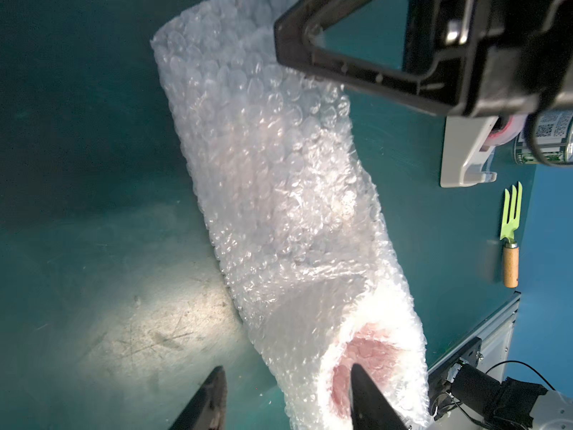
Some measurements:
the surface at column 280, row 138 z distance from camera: 12.0 cm
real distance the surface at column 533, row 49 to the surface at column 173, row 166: 16.9 cm
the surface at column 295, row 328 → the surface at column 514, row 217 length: 55.2 cm
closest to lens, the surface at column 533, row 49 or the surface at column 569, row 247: the surface at column 533, row 49
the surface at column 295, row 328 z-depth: 14.0 cm
